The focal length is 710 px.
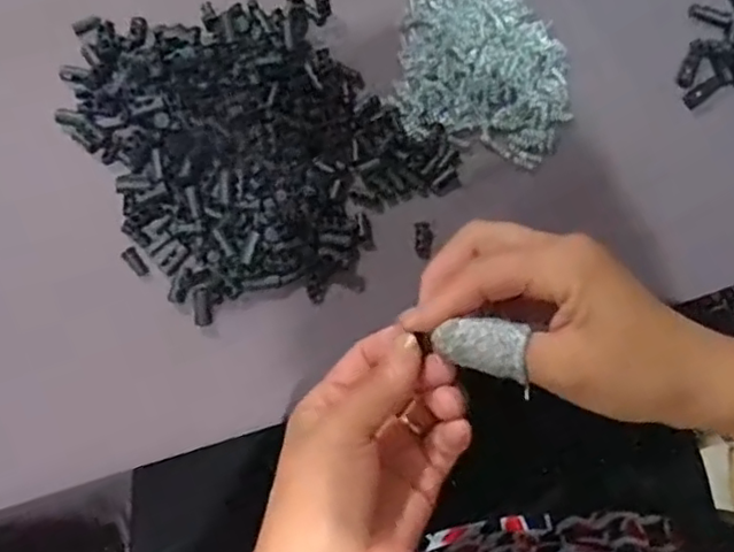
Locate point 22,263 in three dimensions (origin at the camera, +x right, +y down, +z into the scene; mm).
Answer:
(-245, -8, 524)

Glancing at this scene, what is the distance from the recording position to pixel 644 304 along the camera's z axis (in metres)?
0.297

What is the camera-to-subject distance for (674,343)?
0.953 feet

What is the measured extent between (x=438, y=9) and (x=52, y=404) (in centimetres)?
37.7

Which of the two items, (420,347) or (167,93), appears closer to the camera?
(420,347)

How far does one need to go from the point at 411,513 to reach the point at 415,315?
9.1 cm

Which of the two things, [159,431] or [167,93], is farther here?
[159,431]

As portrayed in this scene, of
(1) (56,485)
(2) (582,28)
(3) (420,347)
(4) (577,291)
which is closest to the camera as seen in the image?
(4) (577,291)

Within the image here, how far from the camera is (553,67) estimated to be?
430 millimetres

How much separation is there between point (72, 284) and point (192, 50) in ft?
0.708

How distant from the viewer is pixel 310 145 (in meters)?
0.408

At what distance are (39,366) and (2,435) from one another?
0.168 feet

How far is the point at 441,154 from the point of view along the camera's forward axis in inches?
16.33

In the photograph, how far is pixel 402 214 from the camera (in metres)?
0.409

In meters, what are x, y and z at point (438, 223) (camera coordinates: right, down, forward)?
(0.041, -0.030, 0.406)

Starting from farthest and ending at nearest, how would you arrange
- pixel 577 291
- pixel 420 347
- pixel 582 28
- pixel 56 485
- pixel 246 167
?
pixel 56 485 → pixel 582 28 → pixel 246 167 → pixel 420 347 → pixel 577 291

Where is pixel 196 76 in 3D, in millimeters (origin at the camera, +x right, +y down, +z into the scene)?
(-95, -112, 409)

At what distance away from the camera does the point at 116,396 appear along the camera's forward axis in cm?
54.4

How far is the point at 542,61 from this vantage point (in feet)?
1.408

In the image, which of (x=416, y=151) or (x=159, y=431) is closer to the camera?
(x=416, y=151)

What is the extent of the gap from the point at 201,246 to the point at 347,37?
0.162 metres

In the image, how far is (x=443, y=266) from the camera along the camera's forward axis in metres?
0.322

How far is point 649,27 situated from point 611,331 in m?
0.249
